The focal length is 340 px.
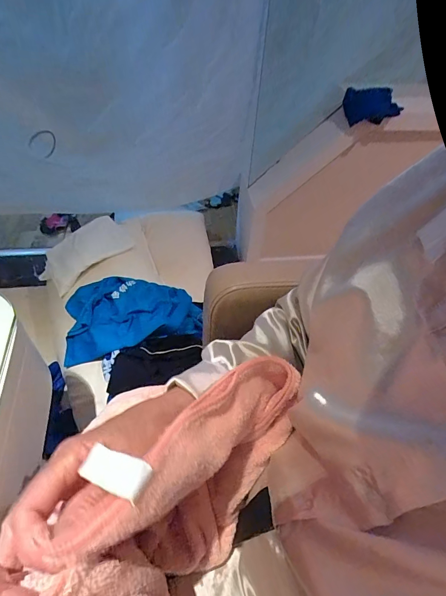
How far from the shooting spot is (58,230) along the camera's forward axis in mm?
1466

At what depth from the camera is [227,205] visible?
5.658ft

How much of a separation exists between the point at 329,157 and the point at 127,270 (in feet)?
2.32

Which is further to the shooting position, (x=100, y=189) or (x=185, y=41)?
(x=100, y=189)

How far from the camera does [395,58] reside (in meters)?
0.98

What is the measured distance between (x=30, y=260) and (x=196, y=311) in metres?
0.84

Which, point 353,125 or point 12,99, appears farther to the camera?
point 353,125

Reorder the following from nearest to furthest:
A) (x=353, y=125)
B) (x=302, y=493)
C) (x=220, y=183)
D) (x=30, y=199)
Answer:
1. (x=302, y=493)
2. (x=353, y=125)
3. (x=30, y=199)
4. (x=220, y=183)

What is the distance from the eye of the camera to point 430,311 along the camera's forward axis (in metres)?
0.17

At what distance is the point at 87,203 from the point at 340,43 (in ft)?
3.23

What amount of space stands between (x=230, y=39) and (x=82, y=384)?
92.8 centimetres

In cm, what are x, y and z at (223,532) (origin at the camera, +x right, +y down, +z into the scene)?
(0.1, 25.7, 37.1)

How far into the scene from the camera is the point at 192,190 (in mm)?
1316

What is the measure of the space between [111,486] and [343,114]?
1144 mm

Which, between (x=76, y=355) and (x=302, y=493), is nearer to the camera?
(x=302, y=493)

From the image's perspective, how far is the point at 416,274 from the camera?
0.23m

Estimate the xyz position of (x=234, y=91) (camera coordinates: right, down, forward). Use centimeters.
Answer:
(3.4, -59.3, 97.4)

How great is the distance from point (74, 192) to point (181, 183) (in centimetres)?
38.1

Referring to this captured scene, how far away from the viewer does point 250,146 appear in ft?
3.81

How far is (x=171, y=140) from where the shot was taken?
104.7 cm

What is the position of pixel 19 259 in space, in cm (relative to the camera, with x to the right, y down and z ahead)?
(-80.8, -15.3, 134.1)

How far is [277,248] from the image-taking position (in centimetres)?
117.9

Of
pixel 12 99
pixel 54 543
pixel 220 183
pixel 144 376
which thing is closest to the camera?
pixel 54 543
